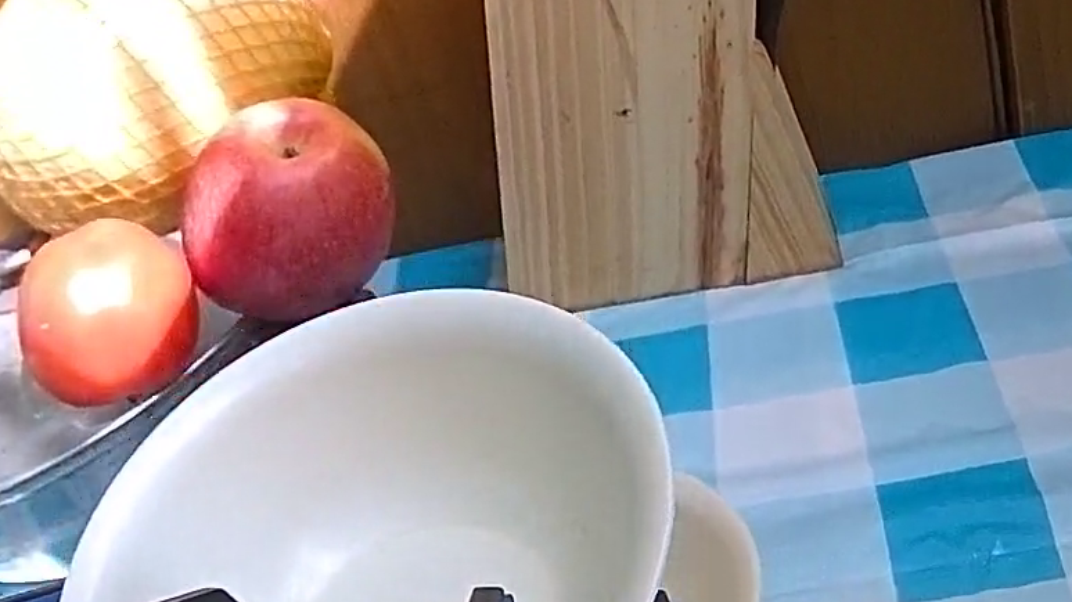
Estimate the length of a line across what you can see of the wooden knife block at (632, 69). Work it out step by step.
True size ≈ 11.4 cm
Opposite edges: (491, 82), (769, 58)
Size in pixels = √((769 - 491)² + (82 - 58)²) = 279 px
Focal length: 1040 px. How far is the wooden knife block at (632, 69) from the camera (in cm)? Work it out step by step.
Distance from the camera = focal length × true size / size in pixels = 1040 × 11.4 / 279 = 42.5 cm
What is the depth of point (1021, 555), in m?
0.30
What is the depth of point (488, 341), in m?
0.17
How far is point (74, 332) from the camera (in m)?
0.33
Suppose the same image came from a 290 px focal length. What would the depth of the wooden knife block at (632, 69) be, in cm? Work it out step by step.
Distance from the camera = focal length × true size / size in pixels = 290 × 11.4 / 279 = 11.8 cm
